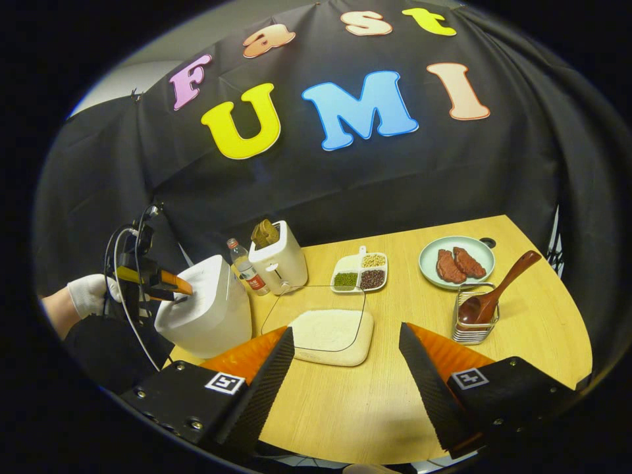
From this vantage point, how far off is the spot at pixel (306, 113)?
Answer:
24.1 in
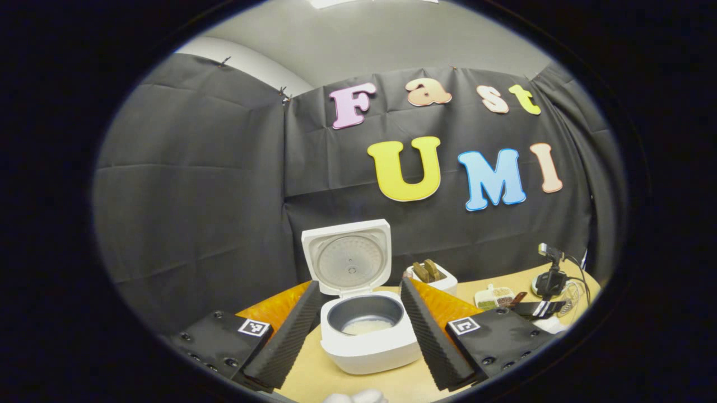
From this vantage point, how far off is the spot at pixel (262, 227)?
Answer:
33.8 in
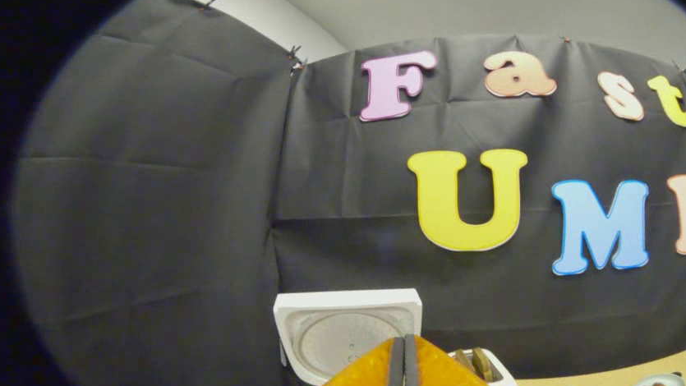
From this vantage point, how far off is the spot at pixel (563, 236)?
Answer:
22.3 in
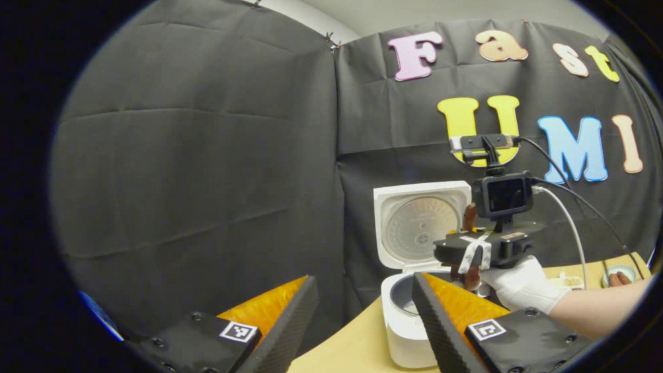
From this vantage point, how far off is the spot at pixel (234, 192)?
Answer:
28.2 in
